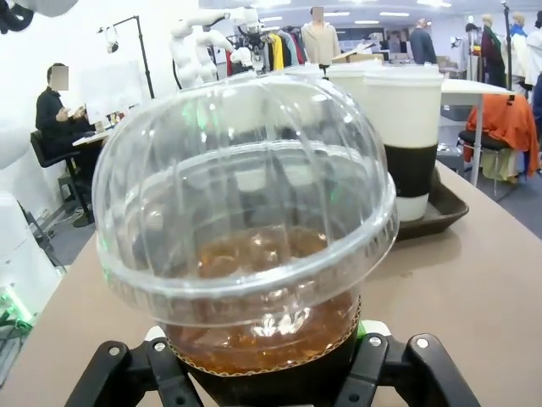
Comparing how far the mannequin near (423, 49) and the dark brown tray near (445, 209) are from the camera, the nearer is the dark brown tray.
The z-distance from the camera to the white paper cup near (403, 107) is 0.265 meters.
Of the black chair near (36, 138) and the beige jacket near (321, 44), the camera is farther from the beige jacket.
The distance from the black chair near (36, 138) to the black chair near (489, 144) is 3.747 meters.
